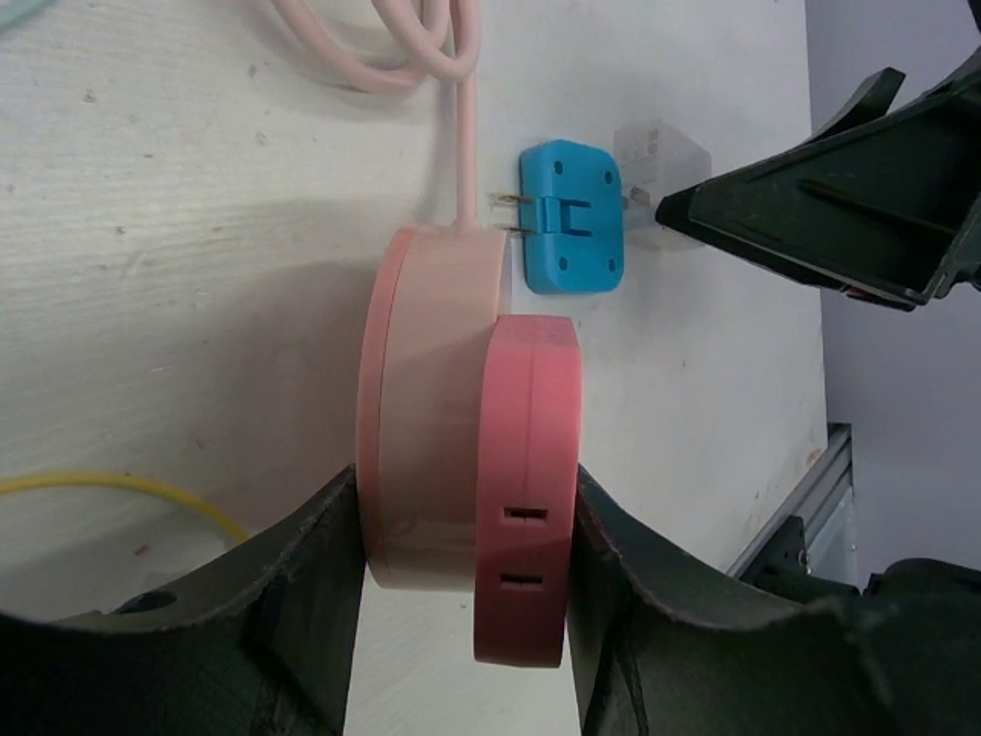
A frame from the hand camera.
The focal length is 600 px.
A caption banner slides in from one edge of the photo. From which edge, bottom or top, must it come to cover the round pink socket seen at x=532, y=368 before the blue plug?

Bottom

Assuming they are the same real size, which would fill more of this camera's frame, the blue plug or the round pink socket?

The round pink socket

